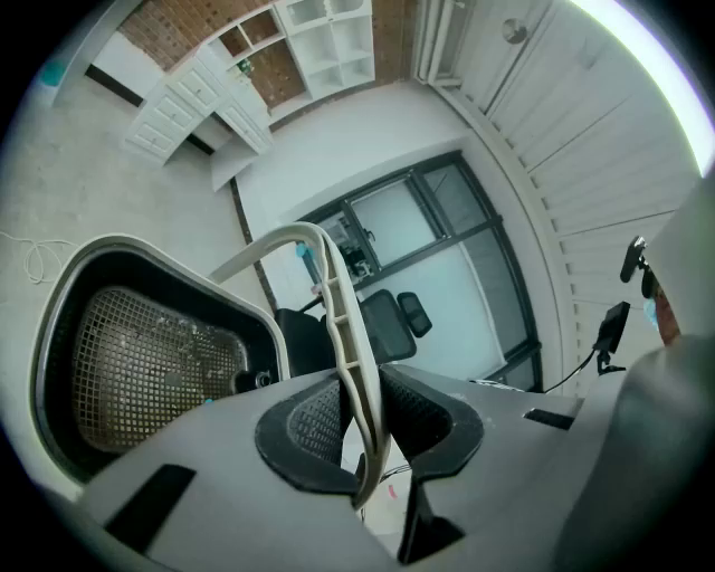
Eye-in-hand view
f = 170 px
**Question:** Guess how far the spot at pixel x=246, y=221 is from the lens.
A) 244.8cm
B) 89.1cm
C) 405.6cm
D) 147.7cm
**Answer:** D

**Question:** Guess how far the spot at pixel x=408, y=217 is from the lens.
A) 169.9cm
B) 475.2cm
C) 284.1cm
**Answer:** A

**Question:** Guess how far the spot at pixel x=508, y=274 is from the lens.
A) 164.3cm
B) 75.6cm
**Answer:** A

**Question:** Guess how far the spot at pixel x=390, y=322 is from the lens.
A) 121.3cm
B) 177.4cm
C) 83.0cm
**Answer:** A

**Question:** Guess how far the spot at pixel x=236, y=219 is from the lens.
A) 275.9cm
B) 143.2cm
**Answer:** B

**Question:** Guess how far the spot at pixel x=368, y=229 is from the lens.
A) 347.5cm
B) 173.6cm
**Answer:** B

